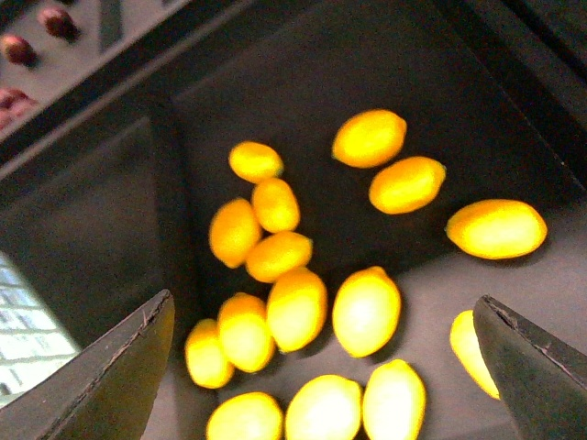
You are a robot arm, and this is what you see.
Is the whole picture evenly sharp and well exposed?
No, it is somewhat soft and blurry, and the brightest yellow fruits look overexposed.
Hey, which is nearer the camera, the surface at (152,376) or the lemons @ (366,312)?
surface at (152,376)
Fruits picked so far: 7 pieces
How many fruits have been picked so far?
7 pieces
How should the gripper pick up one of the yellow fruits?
Close the jaws gently around its middle so the skin isn't bruised or crushed.
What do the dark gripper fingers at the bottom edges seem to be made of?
They look like dark plastic or rubber with a ridged, layered surface.
